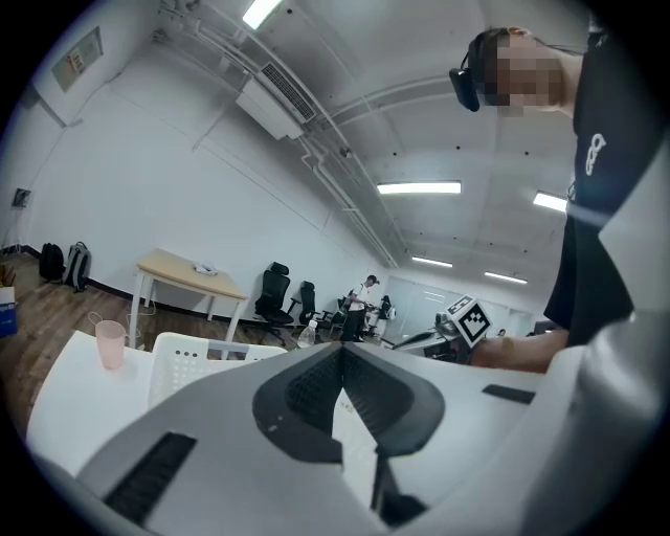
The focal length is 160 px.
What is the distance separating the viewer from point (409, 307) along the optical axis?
4872 millimetres

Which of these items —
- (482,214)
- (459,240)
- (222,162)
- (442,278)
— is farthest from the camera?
(442,278)

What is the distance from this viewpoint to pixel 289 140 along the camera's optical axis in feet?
7.174

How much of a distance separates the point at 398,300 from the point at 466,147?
465.8cm

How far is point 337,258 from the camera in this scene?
376.4 cm

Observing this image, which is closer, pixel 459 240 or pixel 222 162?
pixel 222 162

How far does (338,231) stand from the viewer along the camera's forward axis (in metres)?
3.637

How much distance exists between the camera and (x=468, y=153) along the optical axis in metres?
1.676

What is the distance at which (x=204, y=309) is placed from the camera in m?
1.802

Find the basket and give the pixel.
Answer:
[199, 362]

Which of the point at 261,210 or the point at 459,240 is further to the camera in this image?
the point at 459,240

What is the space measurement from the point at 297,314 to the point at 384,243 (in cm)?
340.8

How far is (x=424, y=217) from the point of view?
144.34 inches

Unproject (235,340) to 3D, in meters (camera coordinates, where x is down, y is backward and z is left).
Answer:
(0.984, -1.749, 1.357)

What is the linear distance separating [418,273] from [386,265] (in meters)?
1.249

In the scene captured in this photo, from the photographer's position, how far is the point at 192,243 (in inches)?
61.80

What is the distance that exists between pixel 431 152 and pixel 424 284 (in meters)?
4.046

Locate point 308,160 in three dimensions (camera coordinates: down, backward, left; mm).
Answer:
(-1773, -2344, 504)
